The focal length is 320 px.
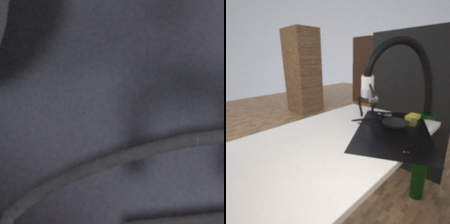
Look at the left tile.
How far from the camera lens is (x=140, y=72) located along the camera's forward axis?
0.145 meters

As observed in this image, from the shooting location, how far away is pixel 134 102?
15.0 cm

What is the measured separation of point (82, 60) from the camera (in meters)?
0.148

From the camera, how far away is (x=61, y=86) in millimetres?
154

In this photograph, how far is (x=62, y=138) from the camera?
0.163 meters

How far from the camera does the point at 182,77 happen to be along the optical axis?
0.142 m

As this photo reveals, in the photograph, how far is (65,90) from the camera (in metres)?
0.154

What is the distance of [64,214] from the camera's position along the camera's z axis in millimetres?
178
